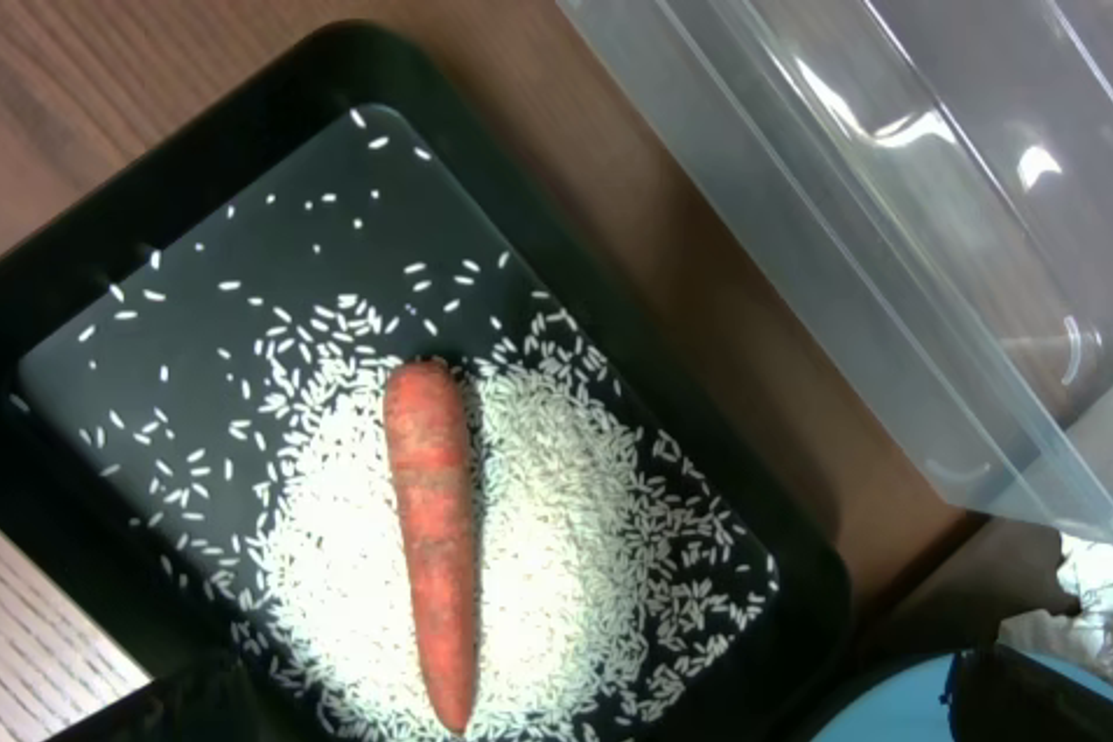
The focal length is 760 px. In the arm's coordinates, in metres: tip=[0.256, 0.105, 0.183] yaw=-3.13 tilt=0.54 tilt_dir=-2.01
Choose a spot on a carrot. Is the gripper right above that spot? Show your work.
Carrot: at (423, 404)
Spot straight below the gripper: (469, 529)
Gap right in the picture ≈ -0.017 m
Gap up in the picture ≈ 0.042 m
Picture right, in the arm's axes = (cos(yaw), sin(yaw)) = (cos(-3.13), sin(-3.13)) = (-1.000, -0.012)
Picture up, in the arm's axes = (-sin(yaw), cos(yaw)) = (0.012, -1.000)
Move = gap right × picture right + gap up × picture up = -0.017 × (-1.000, -0.012) + 0.042 × (0.012, -1.000) = (0.018, -0.042) m
Target = tip + move = (0.256, 0.105) + (0.018, -0.042) = (0.274, 0.063) m
Distance to move = √(0.018² + (-0.042)²) = 0.046 m
Lined up (within 0.02 m)? 0.046 ≥ 0.02, so no
